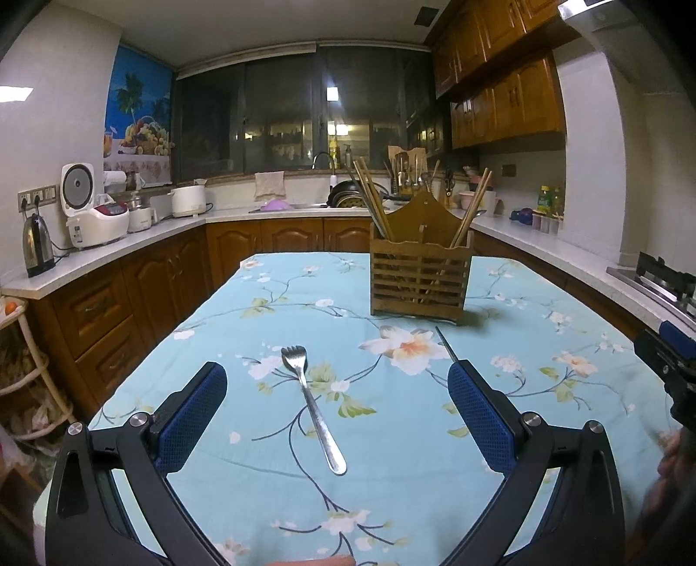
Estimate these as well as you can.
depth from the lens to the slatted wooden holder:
36.9 cm
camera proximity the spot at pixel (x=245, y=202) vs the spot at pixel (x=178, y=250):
the spot at pixel (x=178, y=250)
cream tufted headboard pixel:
no cream tufted headboard in view
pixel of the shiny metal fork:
(x=312, y=402)
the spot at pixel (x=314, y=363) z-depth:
29.7 cm
